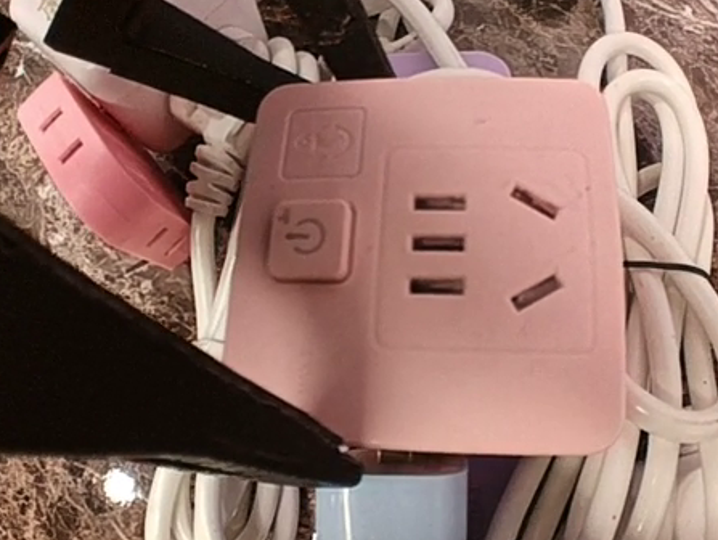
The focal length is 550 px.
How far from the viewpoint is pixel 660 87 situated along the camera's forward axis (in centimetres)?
13.9

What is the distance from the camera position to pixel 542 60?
17.9 cm

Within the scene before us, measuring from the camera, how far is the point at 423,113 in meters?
0.083

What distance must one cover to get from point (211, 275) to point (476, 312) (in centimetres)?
9.9

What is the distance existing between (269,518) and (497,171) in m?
0.117

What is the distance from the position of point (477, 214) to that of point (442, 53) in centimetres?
8.6

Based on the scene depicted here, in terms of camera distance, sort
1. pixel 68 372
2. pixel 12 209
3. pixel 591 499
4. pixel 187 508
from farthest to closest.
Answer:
pixel 12 209
pixel 187 508
pixel 591 499
pixel 68 372

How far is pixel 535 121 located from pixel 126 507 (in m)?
0.177

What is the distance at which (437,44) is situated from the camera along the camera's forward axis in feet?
0.479

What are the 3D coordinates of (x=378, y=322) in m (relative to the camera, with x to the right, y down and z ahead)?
(0.003, 0.007, 0.076)

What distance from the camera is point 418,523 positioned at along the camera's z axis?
7.9 cm

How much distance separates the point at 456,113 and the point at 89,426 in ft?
0.222

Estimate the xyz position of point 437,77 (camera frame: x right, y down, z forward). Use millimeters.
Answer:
(12, -31, 85)

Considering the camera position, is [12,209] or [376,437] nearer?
[376,437]

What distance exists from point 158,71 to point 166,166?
0.236 ft

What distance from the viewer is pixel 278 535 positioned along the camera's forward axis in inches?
5.76

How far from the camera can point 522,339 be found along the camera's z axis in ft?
0.235

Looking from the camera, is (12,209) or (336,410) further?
(12,209)

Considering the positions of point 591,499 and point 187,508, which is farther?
point 187,508

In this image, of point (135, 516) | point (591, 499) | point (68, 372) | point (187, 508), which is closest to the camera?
point (68, 372)

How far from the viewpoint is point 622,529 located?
9.9 centimetres

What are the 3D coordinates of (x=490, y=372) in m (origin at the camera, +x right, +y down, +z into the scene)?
(0.018, 0.014, 0.071)

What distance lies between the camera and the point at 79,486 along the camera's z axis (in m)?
0.175
